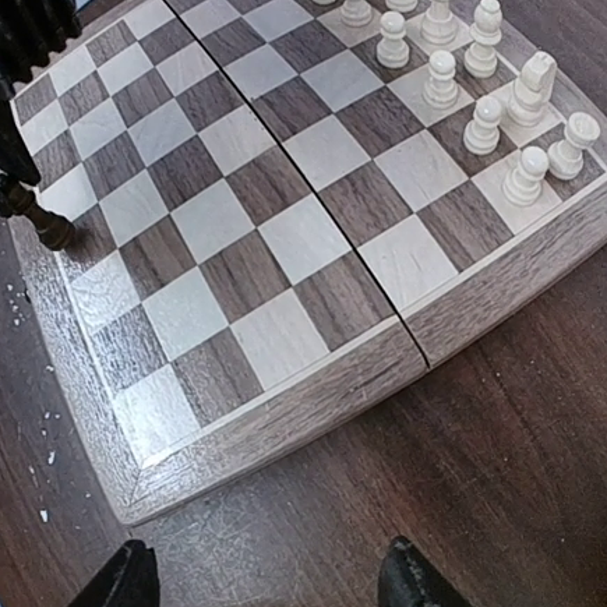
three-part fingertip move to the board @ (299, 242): 1.4cm right; 3.5cm up; 12.3cm forward
